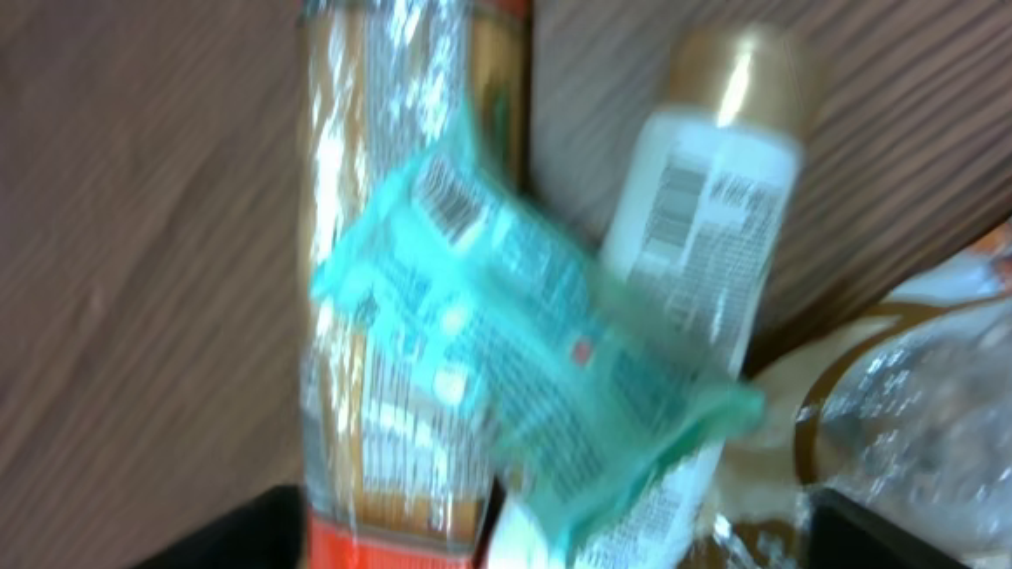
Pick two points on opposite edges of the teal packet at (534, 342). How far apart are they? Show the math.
Physical size ≈ 12.0 cm
Endpoints: (382, 184), (661, 475)
Apparent size = sqrt((661 - 382)^2 + (475 - 184)^2) = 403 px
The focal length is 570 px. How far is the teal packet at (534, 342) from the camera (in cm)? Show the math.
Distance = focal length * physical size / apparent size = 570 * 12.0 / 403 = 17.0 cm
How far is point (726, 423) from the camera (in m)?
0.15
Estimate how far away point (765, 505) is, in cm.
18.5
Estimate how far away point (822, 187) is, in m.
0.20
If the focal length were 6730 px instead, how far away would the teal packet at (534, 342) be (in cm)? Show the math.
Distance = focal length * physical size / apparent size = 6730 * 12.0 / 403 = 200.4 cm
